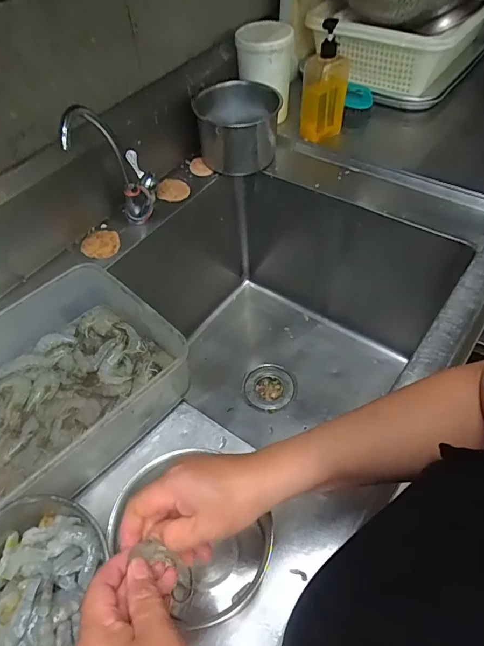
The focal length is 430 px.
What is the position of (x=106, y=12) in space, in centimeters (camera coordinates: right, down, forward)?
(-22.8, -52.1, 73.7)

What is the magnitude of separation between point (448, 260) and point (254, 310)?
1.584ft

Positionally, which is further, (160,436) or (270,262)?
(270,262)

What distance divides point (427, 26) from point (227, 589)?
1.139m

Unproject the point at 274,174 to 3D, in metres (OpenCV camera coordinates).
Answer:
(0.068, -0.312, 0.923)

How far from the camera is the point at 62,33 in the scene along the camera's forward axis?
69.4 cm

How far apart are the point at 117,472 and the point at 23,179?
1.618 feet

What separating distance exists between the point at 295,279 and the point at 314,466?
76.4 cm

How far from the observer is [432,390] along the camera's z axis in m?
0.391

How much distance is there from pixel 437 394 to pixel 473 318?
317 mm

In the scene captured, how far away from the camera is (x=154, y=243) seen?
1137mm

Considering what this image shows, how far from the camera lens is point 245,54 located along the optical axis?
90.2 cm

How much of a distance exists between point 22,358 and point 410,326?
0.796 metres

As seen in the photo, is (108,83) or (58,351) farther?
(108,83)

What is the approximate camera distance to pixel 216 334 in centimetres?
108.3

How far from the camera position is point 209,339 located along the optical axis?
107.8 cm

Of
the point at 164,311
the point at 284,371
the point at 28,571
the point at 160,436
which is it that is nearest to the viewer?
the point at 28,571

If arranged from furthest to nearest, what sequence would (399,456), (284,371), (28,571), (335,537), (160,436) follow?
(284,371) > (160,436) > (335,537) > (28,571) > (399,456)

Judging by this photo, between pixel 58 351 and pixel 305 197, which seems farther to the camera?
pixel 305 197

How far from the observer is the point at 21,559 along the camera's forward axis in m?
0.415

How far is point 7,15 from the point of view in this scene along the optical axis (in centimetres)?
62.0

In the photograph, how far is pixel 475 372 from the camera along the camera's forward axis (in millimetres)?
385

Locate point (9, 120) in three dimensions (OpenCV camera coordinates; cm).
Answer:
(-35.9, -31.1, 66.4)
